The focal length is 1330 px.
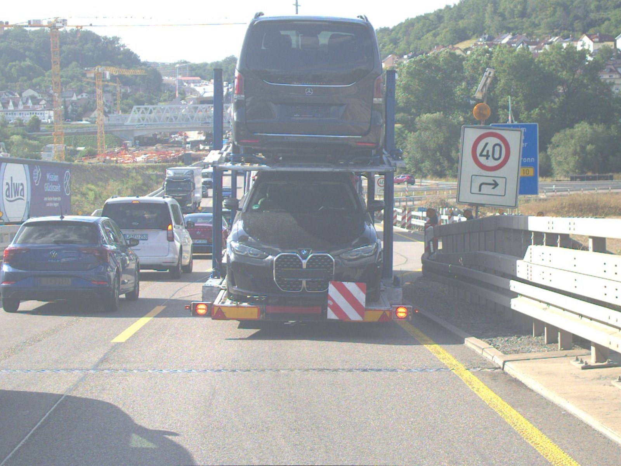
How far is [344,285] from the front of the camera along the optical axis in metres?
14.7

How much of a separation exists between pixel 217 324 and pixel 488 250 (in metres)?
4.39

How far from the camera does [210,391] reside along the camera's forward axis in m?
11.0

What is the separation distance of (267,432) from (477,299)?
1183 centimetres

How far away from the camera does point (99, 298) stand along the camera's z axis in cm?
1922

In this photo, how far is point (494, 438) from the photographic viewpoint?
8803mm

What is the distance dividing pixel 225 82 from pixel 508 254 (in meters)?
4.50

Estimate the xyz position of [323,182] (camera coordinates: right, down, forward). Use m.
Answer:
(0.16, -0.63, 16.73)

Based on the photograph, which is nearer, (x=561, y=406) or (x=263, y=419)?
(x=263, y=419)

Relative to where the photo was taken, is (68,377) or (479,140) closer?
(68,377)

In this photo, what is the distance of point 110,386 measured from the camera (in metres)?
11.2

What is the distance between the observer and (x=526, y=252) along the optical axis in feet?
51.0

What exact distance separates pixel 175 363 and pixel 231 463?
5.19 metres

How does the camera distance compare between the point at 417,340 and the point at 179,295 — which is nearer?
the point at 417,340

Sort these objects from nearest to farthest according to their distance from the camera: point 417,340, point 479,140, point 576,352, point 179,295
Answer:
point 576,352, point 417,340, point 179,295, point 479,140

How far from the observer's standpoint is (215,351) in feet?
46.3

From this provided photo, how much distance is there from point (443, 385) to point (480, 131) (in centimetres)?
1612

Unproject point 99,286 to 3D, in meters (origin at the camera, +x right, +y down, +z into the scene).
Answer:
(-3.03, 0.76, 19.08)

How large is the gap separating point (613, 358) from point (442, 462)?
4029mm

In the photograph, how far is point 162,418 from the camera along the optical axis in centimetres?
957

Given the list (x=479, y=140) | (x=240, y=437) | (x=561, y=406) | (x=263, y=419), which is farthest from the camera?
(x=479, y=140)

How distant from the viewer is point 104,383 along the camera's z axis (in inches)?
450

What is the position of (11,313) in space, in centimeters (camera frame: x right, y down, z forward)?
(-436, 117, 1935)
